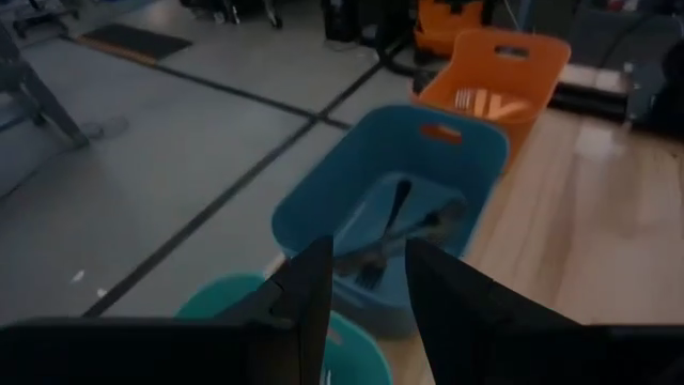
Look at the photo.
Prompt: Test item: indicate whether the blue bin at column 412, row 142 is located left or right of the gripper.
Response: right

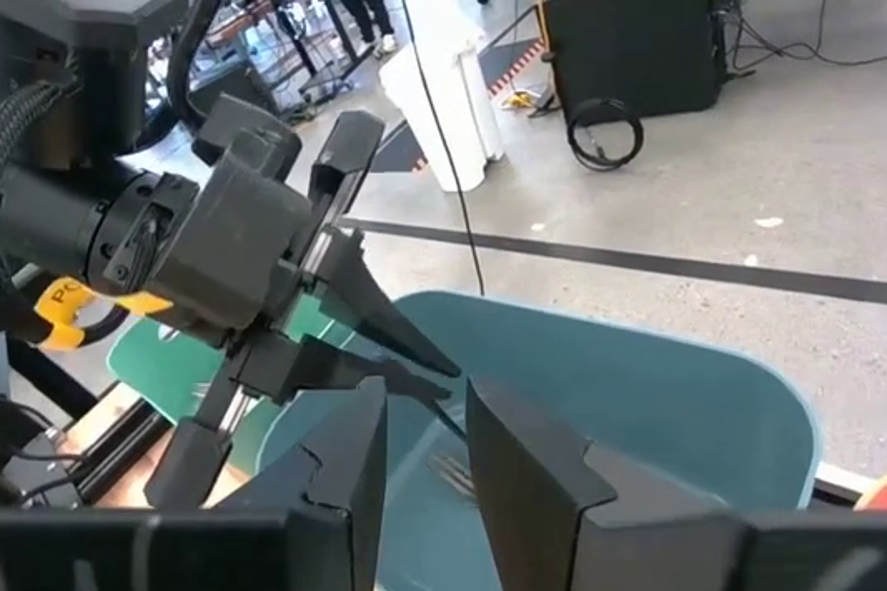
Prompt: Test item: indicate whether the blue bin at column 674, row 400 is located left or right of the gripper.
Response: right

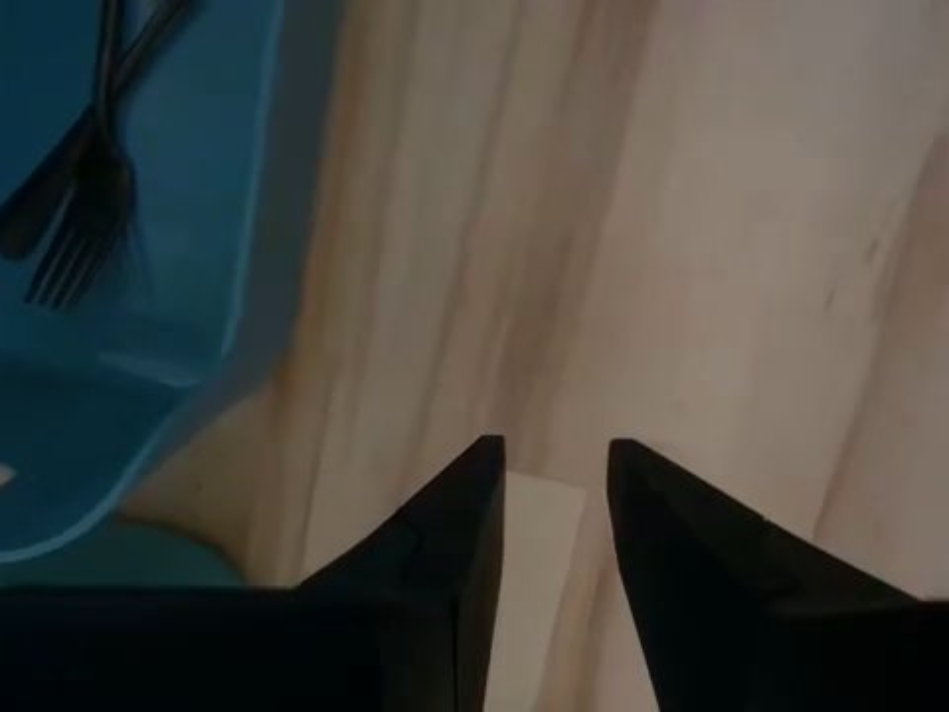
Prompt: Test item: indicate whether the blue bin at column 64, row 396 is located left or right of the gripper.
Response: left

